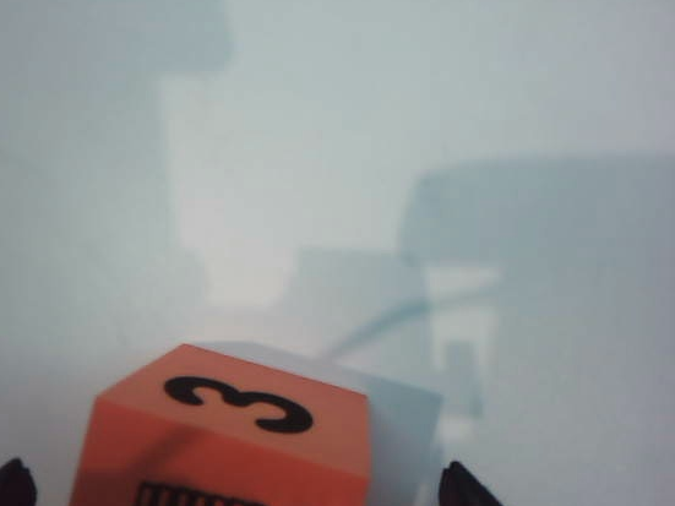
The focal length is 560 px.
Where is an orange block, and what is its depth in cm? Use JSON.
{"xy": [223, 464], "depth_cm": 9.5}
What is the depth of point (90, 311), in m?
0.150
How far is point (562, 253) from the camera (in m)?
0.134
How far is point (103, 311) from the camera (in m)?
0.149
